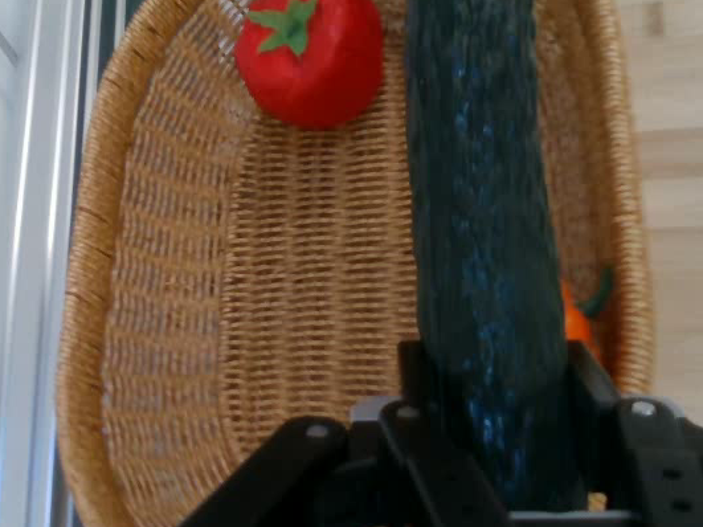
(1) Is the cucumber at pixel (478, 223) more in the foreground than the red pepper at pixel (313, 45)?
Solution: Yes.
(2) How far into the scene is point (501, 1), counting from the camera, in centimetres? No need to be exact.
Solution: 16
(3) Who is nearer to the camera, point (679, 184) or point (207, 144)?
Solution: point (679, 184)
(4) Say the depth of point (231, 78). In centimetres, please. No need to be exact.
Solution: 45
(5) How far off is point (72, 419) from whoever took this picture, in centimetres? No need to be exact.
Solution: 37
